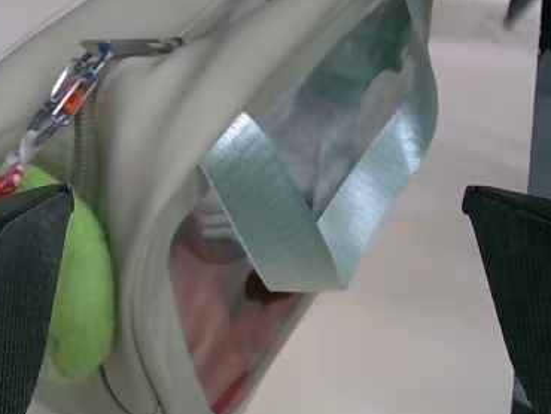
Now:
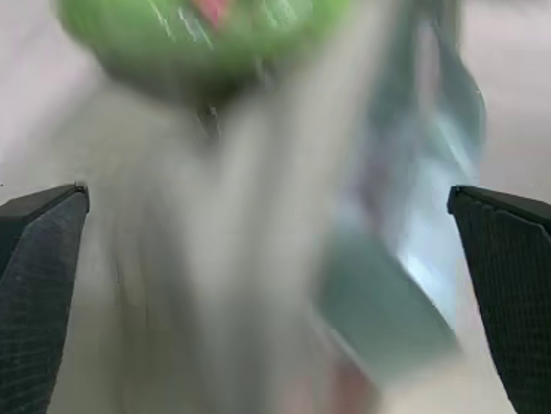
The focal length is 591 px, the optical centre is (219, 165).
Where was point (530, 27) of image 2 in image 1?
[505, 53]
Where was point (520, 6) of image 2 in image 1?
[500, 35]
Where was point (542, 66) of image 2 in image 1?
[509, 85]
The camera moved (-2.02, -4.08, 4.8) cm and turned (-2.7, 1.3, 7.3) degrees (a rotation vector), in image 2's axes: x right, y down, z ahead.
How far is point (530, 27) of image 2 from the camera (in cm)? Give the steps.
In image 1: (505, 53)
Lens distortion: small
Without the rotation = (505, 53) rotated by (2.7, -1.3, -7.3) degrees = (474, -10)
Disparity in x = 474 - 530 = -56 px
Pixels from centre = 474 - 219 = 255 px
Depth = (focal length * move right - pixels from centre * move ahead) / disparity = (591 * (-2.02) - 255 * 4.8) / (-56) = (-1193.82 - 1224) / (-56) = -2417.82 / (-56) = 43.2 cm
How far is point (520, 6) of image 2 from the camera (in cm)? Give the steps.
In image 1: (500, 35)
Lens distortion: small
Without the rotation = (500, 35) rotated by (2.7, -1.3, -7.3) degrees = (467, -27)
Disparity in x = 467 - 520 = -53 px
Pixels from centre = 467 - 219 = 248 px
Depth = (focal length * move right - pixels from centre * move ahead) / disparity = (591 * (-2.02) - 248 * 4.8) / (-53) = (-1193.82 - 1190.4) / (-53) = -2384.22 / (-53) = 45.0 cm
